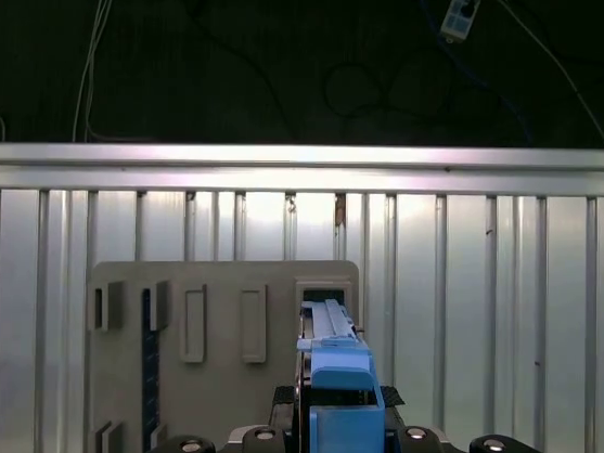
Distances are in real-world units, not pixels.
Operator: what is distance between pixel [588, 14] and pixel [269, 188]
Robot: ~131.7 cm
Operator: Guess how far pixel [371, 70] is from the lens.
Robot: ~120.0 cm
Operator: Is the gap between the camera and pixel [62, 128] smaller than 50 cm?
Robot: No
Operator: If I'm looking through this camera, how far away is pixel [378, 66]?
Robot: ~120.0 cm
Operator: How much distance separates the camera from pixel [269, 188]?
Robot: ~34.7 cm
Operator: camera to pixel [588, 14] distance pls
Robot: ~120.3 cm
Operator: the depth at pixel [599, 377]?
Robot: ~33.3 cm
